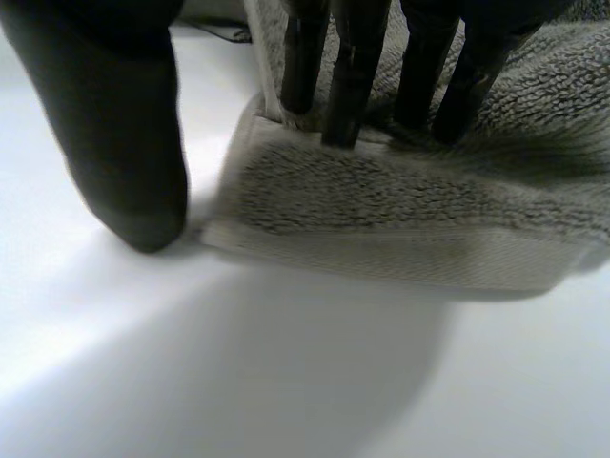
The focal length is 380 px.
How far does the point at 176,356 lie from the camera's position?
0.177 m

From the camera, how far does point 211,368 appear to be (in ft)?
0.575

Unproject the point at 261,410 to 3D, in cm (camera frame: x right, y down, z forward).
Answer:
(-1.8, 8.2, 16.6)

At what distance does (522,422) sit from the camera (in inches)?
6.76

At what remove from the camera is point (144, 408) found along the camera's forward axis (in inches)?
6.41

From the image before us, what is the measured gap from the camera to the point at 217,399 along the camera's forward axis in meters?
0.168

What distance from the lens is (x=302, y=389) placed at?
173 millimetres

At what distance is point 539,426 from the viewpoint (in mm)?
171

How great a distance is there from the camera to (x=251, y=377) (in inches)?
6.85

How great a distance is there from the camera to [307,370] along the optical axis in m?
0.178
